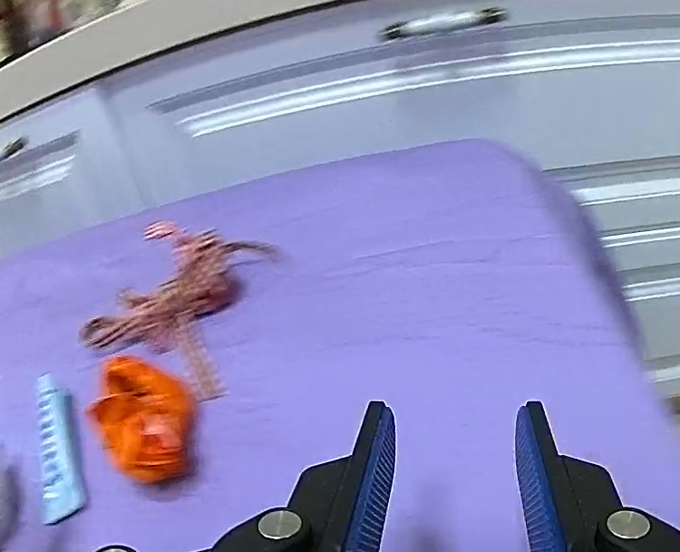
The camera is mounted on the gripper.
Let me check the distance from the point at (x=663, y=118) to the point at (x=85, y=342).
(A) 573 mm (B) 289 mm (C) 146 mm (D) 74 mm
(A)
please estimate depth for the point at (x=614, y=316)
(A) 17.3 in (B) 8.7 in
(B)
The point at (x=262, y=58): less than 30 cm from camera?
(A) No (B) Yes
(A)
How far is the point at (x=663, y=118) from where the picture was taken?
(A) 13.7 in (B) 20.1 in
(B)
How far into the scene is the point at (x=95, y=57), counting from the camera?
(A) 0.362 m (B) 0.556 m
(B)
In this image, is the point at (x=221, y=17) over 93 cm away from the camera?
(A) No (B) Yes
(A)
